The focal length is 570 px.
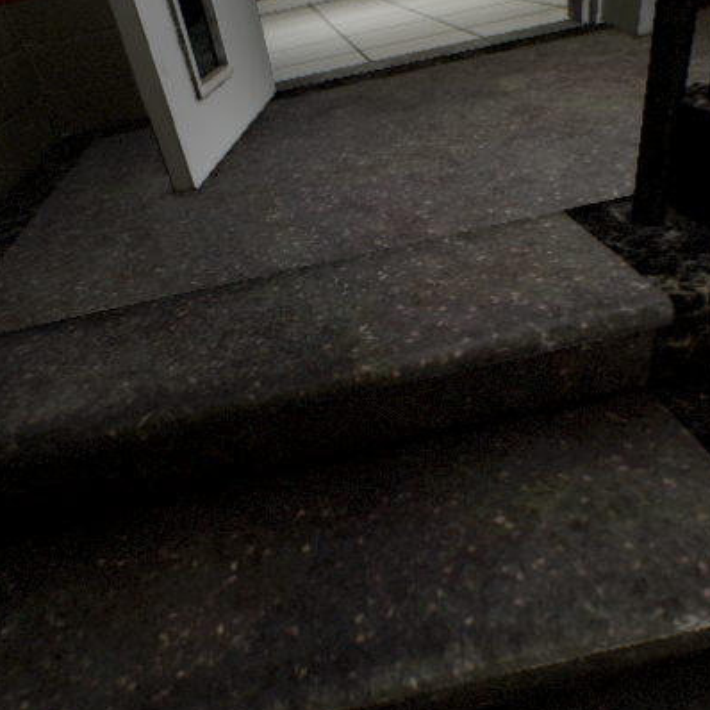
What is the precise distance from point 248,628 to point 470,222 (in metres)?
0.76

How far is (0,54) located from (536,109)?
5.68 feet

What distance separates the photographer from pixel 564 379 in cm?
88

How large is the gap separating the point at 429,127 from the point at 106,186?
0.94 metres

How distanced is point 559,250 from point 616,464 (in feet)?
1.13

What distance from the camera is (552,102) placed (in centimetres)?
154

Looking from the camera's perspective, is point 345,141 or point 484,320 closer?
point 484,320

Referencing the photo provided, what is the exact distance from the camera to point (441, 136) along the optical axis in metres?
1.47

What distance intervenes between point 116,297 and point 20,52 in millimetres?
1525

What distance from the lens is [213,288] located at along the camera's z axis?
1.02m

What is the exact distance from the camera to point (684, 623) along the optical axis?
2.17 ft

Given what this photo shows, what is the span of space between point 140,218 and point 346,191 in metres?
0.51

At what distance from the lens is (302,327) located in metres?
0.88

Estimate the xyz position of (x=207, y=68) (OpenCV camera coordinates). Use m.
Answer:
(-0.43, -0.83, 1.57)

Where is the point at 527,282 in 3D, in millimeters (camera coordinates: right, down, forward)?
(263, -114, 879)

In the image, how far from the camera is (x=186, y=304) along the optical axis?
99 cm

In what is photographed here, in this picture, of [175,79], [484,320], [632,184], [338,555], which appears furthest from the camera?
[175,79]

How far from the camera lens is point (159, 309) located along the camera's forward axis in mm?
988

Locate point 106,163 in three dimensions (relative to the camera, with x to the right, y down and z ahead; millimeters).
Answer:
(-811, -629, 1781)

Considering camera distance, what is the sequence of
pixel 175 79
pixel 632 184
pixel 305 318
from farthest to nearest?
pixel 175 79
pixel 632 184
pixel 305 318

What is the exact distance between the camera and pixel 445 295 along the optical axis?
2.91ft

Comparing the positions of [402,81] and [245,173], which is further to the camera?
[402,81]

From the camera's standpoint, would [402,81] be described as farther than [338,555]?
Yes
